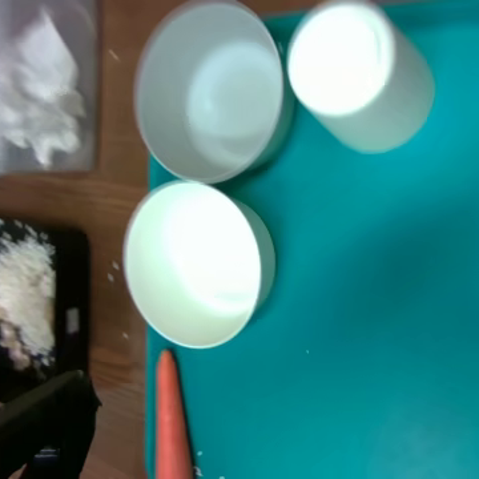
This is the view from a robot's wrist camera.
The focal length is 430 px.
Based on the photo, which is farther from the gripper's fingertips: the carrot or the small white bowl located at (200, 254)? the carrot
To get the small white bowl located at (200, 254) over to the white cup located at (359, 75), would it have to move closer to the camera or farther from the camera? closer
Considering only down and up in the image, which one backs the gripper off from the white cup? down
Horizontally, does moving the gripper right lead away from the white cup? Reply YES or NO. NO
